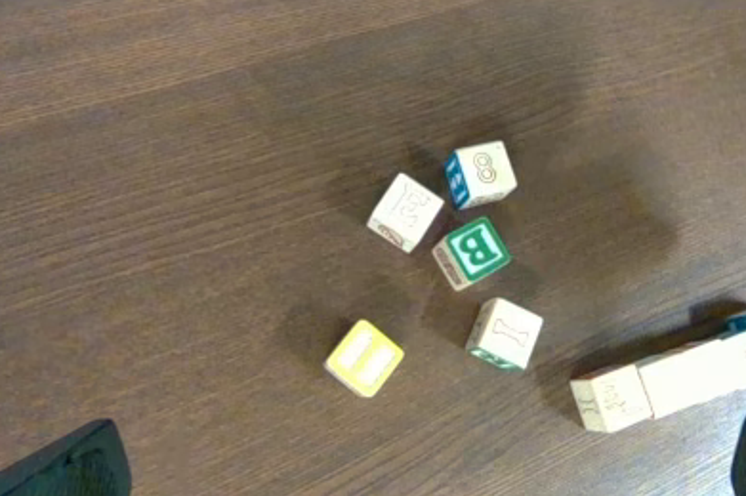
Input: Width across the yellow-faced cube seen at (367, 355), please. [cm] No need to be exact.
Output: 3
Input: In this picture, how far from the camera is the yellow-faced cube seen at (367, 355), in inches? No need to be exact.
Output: 13
